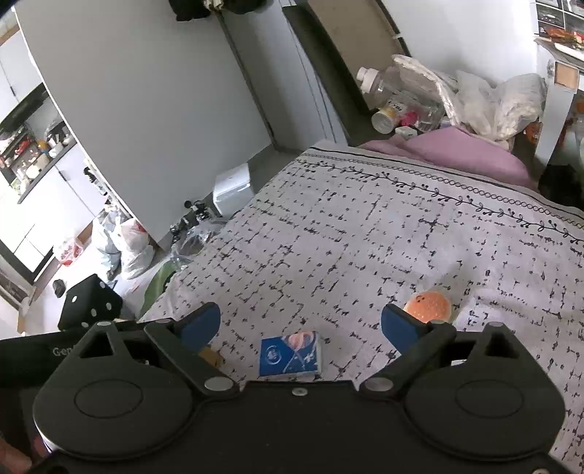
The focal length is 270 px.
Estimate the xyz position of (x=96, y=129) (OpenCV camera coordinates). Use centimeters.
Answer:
(-89.3, -48.9, 87.9)

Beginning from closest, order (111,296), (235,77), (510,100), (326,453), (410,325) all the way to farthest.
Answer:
(326,453) → (410,325) → (510,100) → (111,296) → (235,77)

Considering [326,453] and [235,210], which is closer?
[326,453]

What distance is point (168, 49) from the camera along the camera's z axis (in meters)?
0.945

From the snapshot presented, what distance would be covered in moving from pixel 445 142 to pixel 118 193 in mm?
1296

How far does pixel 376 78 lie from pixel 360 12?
28.8 centimetres

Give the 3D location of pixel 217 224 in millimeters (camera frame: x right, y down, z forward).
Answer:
(-362, -68, 1166)

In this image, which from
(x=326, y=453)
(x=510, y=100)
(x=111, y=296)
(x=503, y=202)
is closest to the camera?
(x=326, y=453)

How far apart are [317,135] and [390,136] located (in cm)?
75.9

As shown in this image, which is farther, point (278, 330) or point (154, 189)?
point (154, 189)

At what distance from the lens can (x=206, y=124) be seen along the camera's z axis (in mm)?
1272

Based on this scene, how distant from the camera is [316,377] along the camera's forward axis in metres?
0.281

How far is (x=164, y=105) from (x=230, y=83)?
0.389m

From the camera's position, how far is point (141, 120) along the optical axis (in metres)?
1.018

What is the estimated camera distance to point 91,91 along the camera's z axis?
0.782 meters

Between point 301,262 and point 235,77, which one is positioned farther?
point 235,77

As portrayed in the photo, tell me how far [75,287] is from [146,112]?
0.935 metres

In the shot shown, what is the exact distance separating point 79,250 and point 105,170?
1.288 m

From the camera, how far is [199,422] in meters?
0.043

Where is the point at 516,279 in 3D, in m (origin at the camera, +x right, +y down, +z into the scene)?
(0.266, 0.048, 0.254)

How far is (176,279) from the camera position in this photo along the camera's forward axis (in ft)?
1.521

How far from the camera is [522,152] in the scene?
0.424m

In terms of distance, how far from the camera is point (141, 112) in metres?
1.005
